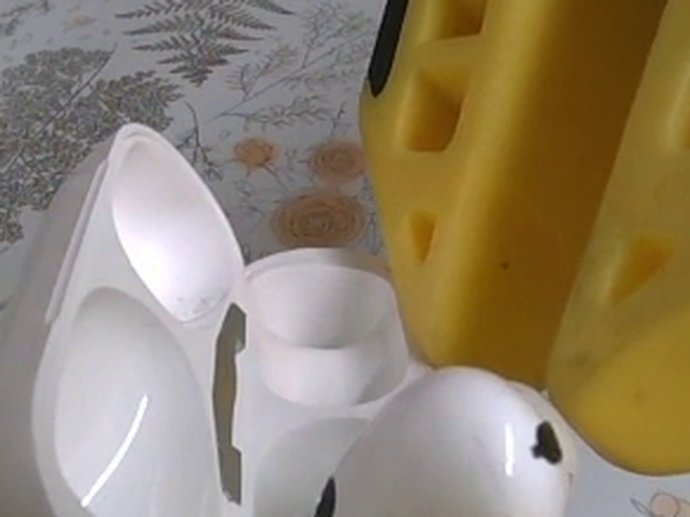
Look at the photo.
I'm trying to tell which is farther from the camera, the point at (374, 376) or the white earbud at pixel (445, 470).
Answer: the point at (374, 376)
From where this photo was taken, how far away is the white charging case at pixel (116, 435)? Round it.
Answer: 7 cm
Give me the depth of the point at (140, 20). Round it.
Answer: 51 cm
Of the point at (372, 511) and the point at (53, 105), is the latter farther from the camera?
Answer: yes
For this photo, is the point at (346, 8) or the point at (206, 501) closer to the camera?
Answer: the point at (206, 501)
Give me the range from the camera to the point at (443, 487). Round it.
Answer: 6 cm
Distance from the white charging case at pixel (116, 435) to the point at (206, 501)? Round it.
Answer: 1 cm
